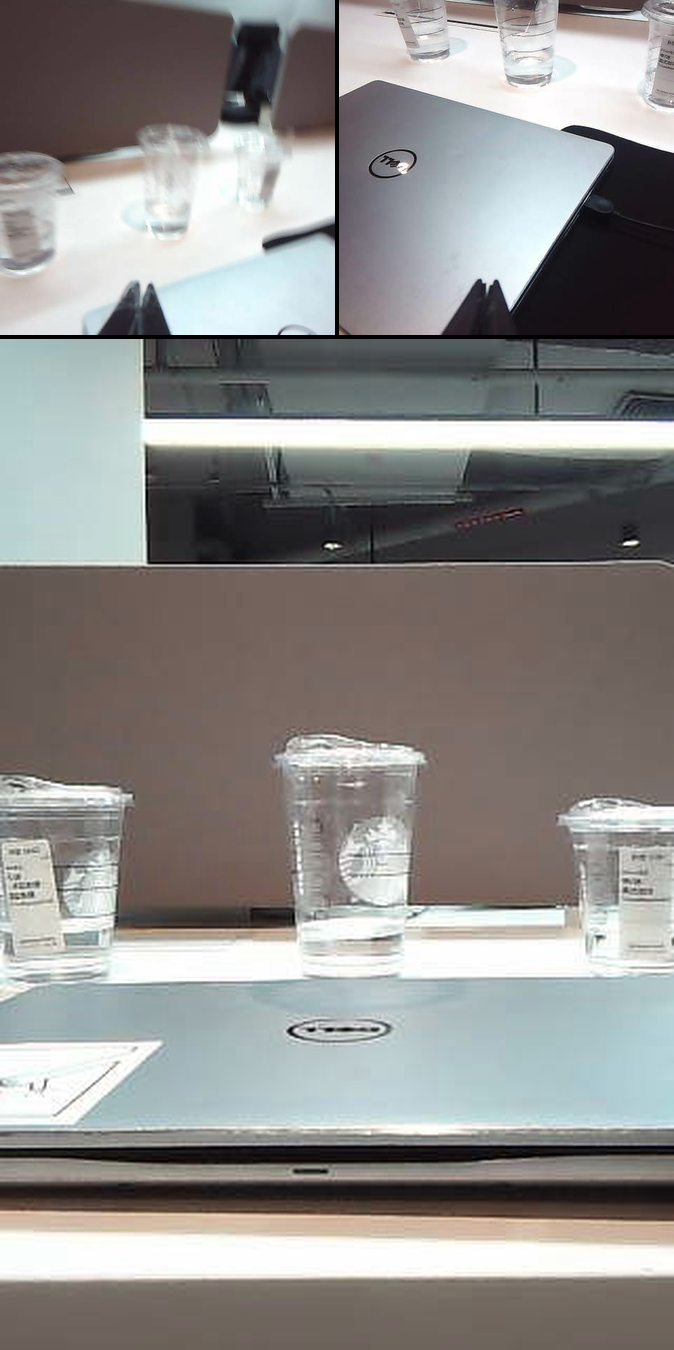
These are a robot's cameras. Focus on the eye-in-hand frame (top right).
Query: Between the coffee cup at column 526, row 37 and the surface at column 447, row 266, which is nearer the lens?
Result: the surface at column 447, row 266
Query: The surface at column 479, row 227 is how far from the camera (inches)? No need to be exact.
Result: approximately 9 inches
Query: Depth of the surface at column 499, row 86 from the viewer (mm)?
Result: approximately 460 millimeters
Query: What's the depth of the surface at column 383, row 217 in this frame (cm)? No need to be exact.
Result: approximately 25 centimeters
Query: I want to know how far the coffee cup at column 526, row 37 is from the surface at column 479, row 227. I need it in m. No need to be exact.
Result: approximately 0.26 meters
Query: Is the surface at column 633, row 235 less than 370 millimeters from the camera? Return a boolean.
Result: true
